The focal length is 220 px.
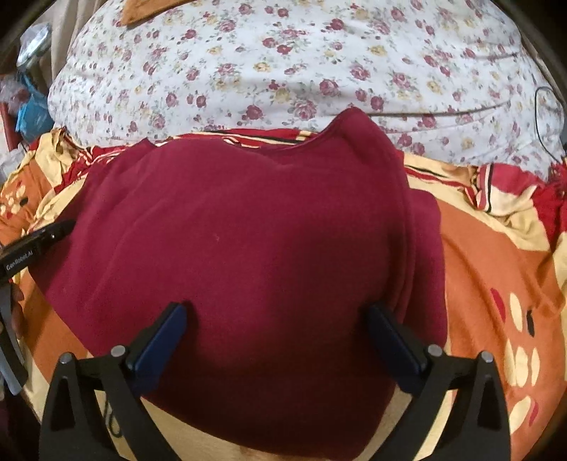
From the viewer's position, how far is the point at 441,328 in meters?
0.086

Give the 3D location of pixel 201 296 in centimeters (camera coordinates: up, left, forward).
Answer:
(-2.9, 3.9, 11.0)

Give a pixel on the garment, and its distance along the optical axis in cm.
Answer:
(283, 64), 23.1 cm

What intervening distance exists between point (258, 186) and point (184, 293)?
85 mm

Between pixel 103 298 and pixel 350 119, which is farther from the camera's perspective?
pixel 350 119

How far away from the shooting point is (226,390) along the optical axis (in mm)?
85

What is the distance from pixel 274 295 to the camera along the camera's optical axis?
0.348ft

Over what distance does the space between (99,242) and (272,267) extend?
0.482ft

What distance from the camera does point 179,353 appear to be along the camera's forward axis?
0.094 meters

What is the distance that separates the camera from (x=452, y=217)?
0.166 m

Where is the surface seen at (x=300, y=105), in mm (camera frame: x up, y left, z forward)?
(189, -37, 256)

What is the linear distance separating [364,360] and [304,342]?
0.032 metres

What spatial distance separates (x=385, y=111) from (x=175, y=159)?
26.4 cm

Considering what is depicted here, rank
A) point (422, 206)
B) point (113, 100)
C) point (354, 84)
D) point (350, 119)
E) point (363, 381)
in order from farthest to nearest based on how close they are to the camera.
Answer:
point (113, 100) → point (354, 84) → point (350, 119) → point (422, 206) → point (363, 381)

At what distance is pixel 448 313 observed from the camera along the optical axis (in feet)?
0.339

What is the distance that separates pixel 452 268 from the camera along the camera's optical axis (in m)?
0.124

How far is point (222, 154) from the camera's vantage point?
0.559 ft

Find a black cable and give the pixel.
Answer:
(535,117)

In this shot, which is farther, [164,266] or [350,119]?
[350,119]
